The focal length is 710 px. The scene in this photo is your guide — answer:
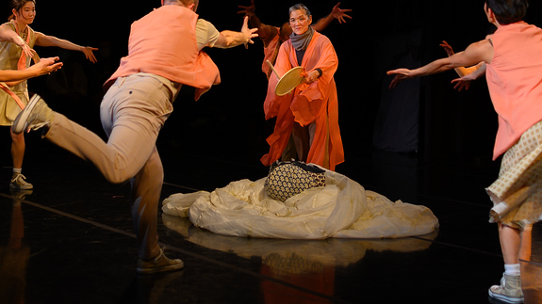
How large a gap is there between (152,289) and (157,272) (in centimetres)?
25

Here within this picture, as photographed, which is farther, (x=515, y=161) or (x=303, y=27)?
(x=303, y=27)

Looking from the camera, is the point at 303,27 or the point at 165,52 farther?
the point at 303,27

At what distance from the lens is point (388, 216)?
436cm

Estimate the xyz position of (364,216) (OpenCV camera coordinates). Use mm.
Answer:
(585, 402, 4439)

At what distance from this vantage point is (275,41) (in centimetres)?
543

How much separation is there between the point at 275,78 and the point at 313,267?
2155 millimetres

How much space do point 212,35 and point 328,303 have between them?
4.54 ft

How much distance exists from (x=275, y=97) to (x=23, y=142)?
2.10m

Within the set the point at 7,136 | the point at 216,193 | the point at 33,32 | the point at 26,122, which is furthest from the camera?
the point at 7,136

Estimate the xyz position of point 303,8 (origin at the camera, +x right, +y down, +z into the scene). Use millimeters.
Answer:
(238, -1035, 5096)

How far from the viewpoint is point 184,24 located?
3308 mm

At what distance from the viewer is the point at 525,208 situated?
2.93 meters

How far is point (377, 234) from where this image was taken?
4226mm

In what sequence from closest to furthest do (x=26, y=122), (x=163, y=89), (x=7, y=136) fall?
(x=26, y=122) < (x=163, y=89) < (x=7, y=136)

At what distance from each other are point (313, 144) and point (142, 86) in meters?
2.25

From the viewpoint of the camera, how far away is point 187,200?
5054 mm

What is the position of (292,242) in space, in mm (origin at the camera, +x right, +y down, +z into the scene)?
(128, 525, 4144)

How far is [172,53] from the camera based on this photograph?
327 cm

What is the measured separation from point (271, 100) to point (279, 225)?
1363mm

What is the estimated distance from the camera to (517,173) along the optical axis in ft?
9.28

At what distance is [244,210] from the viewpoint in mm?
4375
